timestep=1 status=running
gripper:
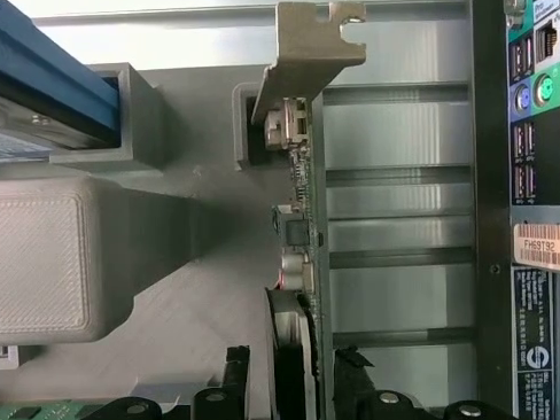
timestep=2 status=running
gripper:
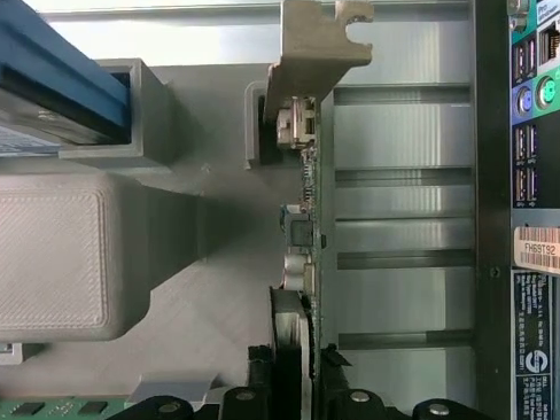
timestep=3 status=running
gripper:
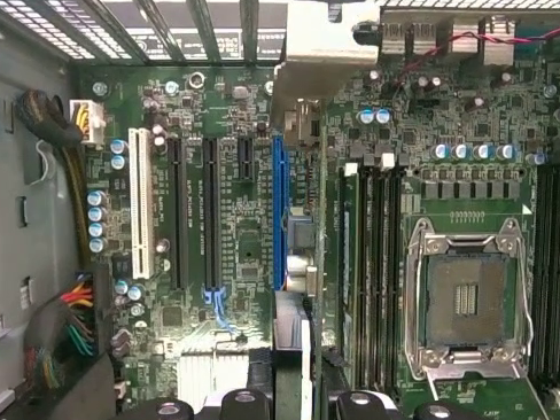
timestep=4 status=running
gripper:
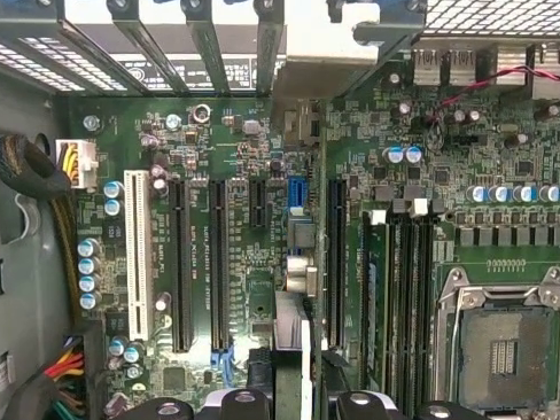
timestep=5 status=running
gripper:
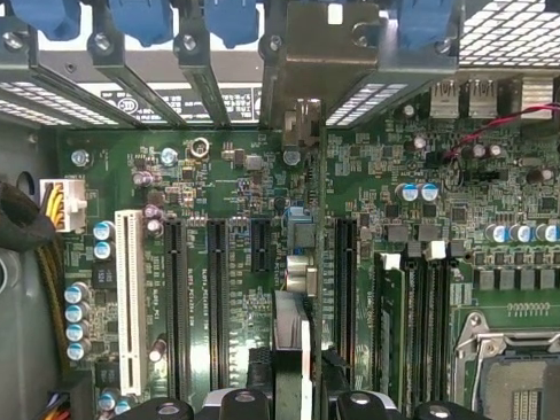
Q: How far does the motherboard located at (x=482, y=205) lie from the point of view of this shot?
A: 225mm
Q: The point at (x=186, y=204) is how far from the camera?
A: 216mm
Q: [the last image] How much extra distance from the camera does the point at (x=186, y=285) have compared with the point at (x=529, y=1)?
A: 97mm
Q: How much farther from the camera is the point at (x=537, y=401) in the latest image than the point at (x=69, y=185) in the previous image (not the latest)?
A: 36mm
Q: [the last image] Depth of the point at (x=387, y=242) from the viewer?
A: 222mm
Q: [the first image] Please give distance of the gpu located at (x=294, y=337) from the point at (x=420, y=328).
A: 105mm
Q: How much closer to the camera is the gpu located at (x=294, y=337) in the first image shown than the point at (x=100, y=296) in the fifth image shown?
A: 74mm
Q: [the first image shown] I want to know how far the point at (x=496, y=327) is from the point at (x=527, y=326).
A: 13mm
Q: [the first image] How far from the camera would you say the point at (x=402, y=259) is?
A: 221mm
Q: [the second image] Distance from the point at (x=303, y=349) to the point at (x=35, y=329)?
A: 79mm
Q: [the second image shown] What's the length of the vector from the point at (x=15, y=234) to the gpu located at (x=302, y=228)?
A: 89mm
